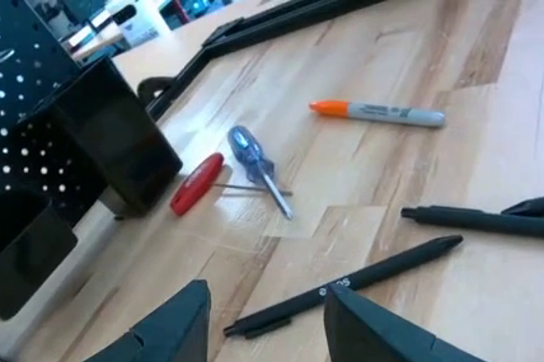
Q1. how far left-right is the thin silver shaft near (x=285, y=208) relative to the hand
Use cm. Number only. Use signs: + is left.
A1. -3.0

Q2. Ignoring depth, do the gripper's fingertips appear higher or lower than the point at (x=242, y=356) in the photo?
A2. higher

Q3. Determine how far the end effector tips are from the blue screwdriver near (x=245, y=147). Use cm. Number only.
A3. 28.5

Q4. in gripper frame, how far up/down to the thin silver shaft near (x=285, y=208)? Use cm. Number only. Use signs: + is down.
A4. 3.1

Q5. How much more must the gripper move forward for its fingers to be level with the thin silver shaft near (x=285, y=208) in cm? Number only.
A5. 19.0

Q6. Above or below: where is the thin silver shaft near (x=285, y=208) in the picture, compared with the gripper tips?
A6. above

